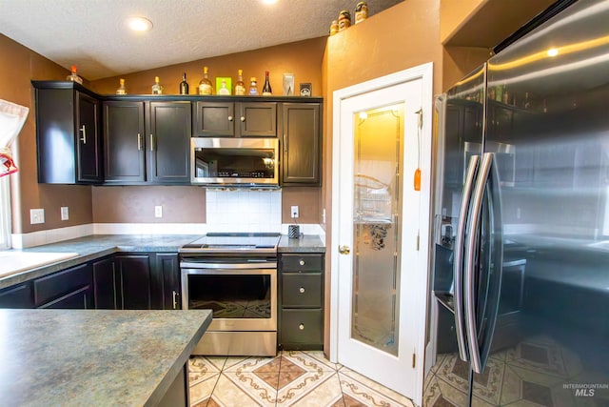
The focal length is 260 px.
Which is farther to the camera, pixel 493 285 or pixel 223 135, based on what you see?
pixel 223 135

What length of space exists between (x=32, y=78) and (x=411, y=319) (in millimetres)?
3451

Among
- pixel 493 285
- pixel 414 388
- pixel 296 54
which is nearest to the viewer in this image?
pixel 493 285

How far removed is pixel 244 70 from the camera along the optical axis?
269 cm

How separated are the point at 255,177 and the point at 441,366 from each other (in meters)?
1.88

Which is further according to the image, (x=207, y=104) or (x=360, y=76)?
(x=207, y=104)

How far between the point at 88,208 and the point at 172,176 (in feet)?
3.54

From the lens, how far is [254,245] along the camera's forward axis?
87.7 inches

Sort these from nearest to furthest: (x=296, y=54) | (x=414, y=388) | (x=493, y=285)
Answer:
(x=493, y=285)
(x=414, y=388)
(x=296, y=54)

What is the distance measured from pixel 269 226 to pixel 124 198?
1.59 meters

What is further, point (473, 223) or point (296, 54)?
point (296, 54)

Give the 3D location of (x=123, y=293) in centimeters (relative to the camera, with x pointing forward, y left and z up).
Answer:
(219, 155, -77)

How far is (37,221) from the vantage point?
2.16m

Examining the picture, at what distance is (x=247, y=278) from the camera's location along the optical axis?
2.13 m

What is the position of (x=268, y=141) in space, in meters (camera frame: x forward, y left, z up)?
(2.35, 0.33, 0.57)

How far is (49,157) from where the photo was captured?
7.02 ft

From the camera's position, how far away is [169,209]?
109 inches

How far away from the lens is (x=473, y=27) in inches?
50.2

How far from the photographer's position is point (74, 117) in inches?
84.4

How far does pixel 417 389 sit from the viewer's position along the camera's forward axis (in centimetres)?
165

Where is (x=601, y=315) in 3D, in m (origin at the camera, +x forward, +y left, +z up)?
(0.57, -0.66, -0.25)

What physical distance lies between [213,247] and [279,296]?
696 millimetres

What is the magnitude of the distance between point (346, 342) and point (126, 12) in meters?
2.97
